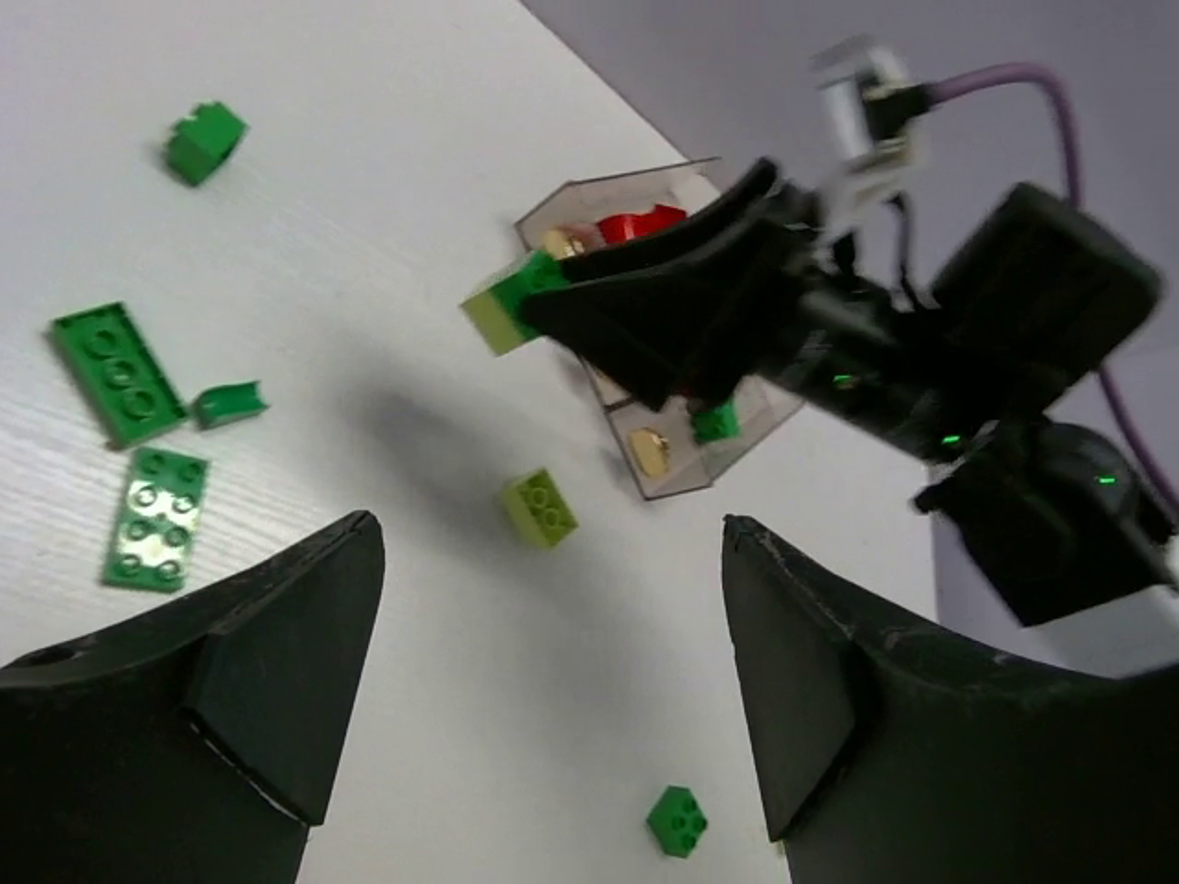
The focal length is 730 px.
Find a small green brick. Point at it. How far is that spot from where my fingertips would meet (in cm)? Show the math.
Where the fingertips would meet: pixel (549, 530), depth ≈ 14.9 cm
Small green brick: pixel (677, 824), depth ≈ 48.5 cm
Ahead = object depth - fingertip depth = 48.5 - 14.9 = 33.6 cm
Right of the fingertips ≈ 7.4 cm
Down from the fingertips ≈ 23.7 cm
Straight-line distance = √(ahead² + right² + down²) = √(33.6² + 7.4² + 23.7²) = 41.8 cm
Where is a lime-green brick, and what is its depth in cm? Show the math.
Location: (492, 308)
Edge pixels: (481, 333), (562, 274)
Span in pixels = √((562 - 481)² + (333 - 274)²) = 100 px
Real span ≈ 4.7 cm
Depth = focal length · real span / span in pixels = 730 · 4.7 / 100 = 34.3 cm
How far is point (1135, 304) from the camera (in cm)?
25.3
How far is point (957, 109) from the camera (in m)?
0.63
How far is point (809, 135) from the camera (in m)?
0.68
